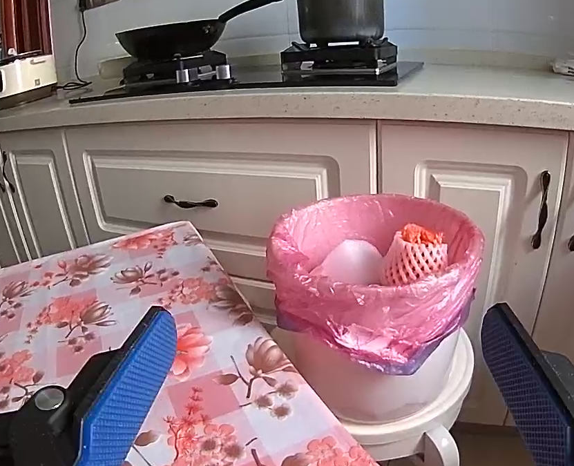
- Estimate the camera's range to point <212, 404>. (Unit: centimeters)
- That's 36.1 centimeters.
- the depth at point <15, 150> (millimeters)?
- 1052 millimeters.
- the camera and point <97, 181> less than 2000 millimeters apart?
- Yes.
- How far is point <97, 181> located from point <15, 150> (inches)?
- Around 15.0 inches, point to point.
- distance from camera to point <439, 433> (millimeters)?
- I'd estimate 487 millimeters.
